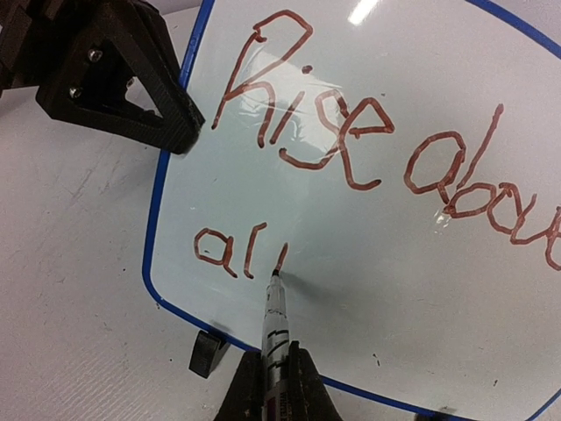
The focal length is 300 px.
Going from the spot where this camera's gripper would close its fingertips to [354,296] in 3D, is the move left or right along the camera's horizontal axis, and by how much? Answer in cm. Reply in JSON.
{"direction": "right", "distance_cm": 3.6}

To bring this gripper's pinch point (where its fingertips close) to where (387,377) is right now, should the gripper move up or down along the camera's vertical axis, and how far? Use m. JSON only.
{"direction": "down", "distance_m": 0.041}

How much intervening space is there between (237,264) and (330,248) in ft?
0.152

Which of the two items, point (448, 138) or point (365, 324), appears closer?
point (448, 138)

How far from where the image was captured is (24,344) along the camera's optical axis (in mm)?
156

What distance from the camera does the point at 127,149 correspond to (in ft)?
0.923

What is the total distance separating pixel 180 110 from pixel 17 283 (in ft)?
0.677

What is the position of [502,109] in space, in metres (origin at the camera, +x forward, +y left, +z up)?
(0.098, -0.096, 0.043)

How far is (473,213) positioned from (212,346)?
0.149 metres

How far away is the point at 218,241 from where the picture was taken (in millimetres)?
147

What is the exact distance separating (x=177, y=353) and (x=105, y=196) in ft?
0.502

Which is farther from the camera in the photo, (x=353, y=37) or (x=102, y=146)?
(x=102, y=146)

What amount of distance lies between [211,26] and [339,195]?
0.096 meters

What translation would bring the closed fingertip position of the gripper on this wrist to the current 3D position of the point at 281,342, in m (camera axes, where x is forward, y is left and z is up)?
(0.000, 0.000, 0.008)

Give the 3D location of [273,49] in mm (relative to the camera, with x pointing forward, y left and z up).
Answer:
(117, 0, 69)

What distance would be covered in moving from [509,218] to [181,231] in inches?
6.28

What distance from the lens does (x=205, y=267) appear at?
0.153 meters

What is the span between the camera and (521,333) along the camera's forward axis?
115mm

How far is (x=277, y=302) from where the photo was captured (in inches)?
4.71

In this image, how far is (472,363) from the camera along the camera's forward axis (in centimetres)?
12.7

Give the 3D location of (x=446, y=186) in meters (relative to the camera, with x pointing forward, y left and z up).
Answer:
(0.112, -0.072, 0.010)

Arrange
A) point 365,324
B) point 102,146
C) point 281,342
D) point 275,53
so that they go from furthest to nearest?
point 102,146 > point 365,324 > point 275,53 > point 281,342

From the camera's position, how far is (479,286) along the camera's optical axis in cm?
11.8

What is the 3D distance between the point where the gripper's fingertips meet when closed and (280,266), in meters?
0.054

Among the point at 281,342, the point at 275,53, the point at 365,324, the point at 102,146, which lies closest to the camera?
the point at 281,342

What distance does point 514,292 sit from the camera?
113 mm

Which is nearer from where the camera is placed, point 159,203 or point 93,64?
point 93,64
